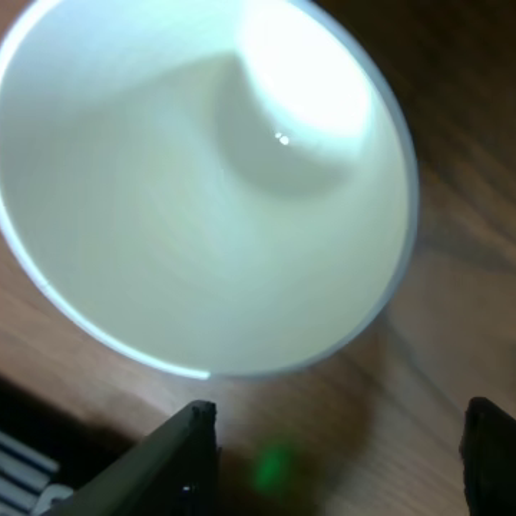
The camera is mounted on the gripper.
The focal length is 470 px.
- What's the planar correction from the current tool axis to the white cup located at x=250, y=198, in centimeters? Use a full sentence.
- To center the white cup located at x=250, y=198 on the tool axis, the gripper moves 2.4 cm to the left and 2.4 cm up.
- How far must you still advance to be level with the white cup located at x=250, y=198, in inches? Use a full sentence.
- Measured along the approach axis, the fingertips are short of the white cup located at x=250, y=198 by 2.8 in.
